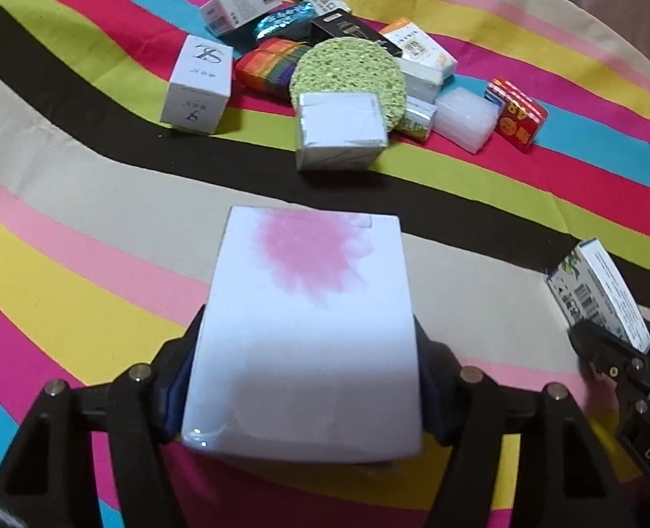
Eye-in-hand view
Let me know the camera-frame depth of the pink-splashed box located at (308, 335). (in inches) ~3.6 in
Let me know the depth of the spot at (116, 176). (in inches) ~6.2 in
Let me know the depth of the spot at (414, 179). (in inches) ~7.6 in
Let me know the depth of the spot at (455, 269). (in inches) ~6.1 in
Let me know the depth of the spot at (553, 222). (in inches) ~7.4 in
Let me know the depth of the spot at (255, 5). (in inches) ~8.7 in
